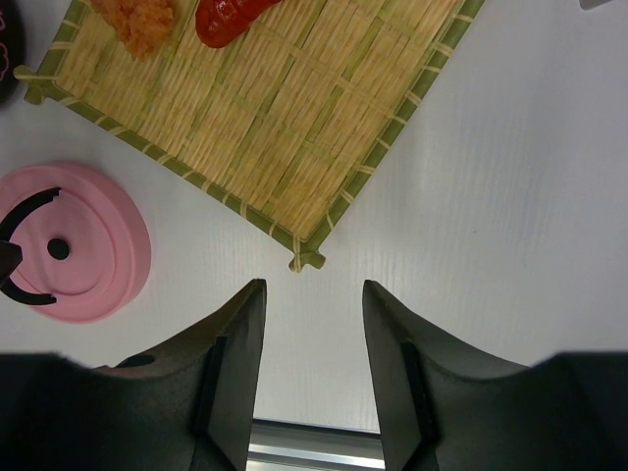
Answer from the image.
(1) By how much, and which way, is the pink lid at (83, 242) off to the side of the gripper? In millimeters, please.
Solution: 166 mm left, approximately.
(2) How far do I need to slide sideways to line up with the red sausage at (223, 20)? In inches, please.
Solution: 2.0 in left, roughly.
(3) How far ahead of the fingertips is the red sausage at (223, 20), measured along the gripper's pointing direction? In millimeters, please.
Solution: It's 149 mm.
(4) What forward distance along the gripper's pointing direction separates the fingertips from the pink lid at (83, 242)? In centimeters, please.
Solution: 9.4 cm in the pointing direction.
